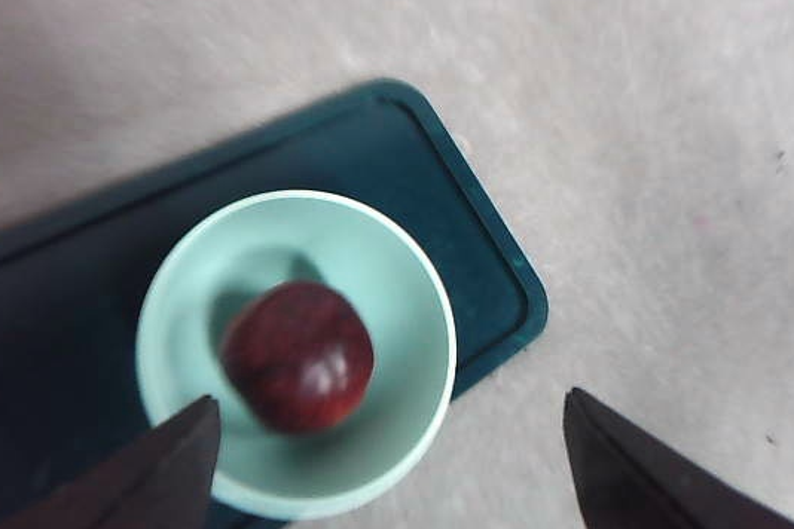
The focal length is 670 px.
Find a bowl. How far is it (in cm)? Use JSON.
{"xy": [414, 278], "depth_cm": 29.3}
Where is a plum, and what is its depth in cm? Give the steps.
Pixel: (298, 357)
Opposite edges: (259, 300), (345, 416)
Size in pixels = sqrt((345 - 259)**2 + (416 - 300)**2) = 144 px
Real size ~ 5.7 cm
Depth = focal length * real size / size in pixels = 670 * 5.7 / 144 = 26.5 cm
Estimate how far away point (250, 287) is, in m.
0.311
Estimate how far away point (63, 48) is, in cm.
31.9
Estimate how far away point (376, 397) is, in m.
0.296
